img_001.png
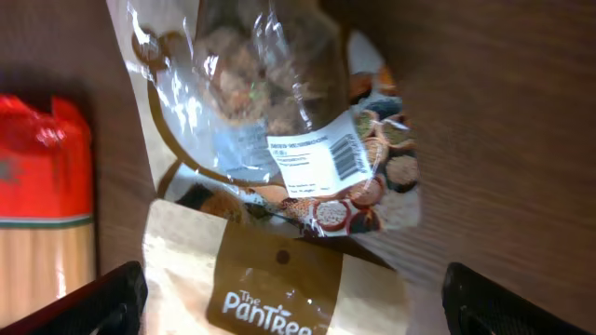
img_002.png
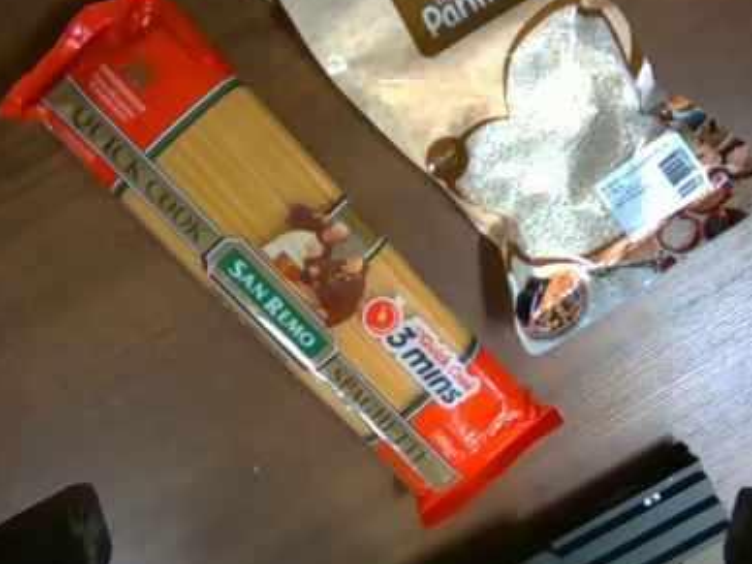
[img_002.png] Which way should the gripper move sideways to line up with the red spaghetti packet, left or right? left
